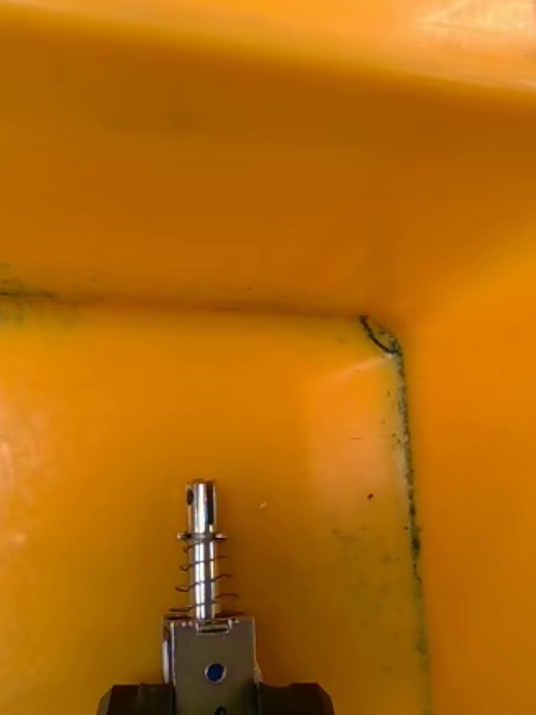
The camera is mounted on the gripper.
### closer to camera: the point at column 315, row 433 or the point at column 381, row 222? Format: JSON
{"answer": "point at column 381, row 222"}

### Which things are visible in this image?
The image shows the inside of an orange-yellow bin with dark marks along its edges, and a metal rod with a spring around it attached to a metal block with black parts on either side.

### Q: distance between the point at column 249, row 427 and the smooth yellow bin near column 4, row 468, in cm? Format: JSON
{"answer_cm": 4.6}

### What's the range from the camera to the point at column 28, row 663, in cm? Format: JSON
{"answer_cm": 10.0}

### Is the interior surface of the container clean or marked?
Marked with dark grime.

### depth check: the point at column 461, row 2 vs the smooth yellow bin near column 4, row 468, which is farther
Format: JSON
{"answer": "smooth yellow bin near column 4, row 468"}

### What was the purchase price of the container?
The photo does not show this.

